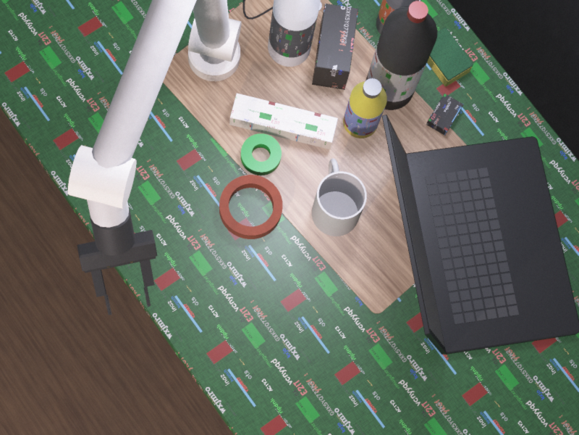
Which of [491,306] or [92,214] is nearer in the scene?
[92,214]

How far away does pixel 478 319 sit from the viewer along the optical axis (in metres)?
2.220

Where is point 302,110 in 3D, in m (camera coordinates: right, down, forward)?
(0.022, -0.184, 2.280)

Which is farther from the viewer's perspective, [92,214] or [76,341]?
[76,341]

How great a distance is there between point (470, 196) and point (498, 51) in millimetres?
665

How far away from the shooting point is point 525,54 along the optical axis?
2.752 meters

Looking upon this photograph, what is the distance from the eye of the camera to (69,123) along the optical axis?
2.285 meters

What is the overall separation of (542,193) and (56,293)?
110.6 cm

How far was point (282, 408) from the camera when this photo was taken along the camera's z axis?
216.9 cm

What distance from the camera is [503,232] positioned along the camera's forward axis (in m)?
2.268

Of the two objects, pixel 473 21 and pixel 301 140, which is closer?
pixel 301 140

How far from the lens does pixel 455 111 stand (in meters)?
2.316

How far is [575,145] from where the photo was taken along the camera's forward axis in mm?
2799

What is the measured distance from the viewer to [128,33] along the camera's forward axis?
234.1cm

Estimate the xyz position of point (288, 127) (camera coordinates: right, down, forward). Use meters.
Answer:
(-0.002, -0.154, 2.270)

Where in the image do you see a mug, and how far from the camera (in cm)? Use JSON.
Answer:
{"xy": [338, 201], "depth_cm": 227.1}

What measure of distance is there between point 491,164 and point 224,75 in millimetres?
490

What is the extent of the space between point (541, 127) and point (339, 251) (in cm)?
43.0
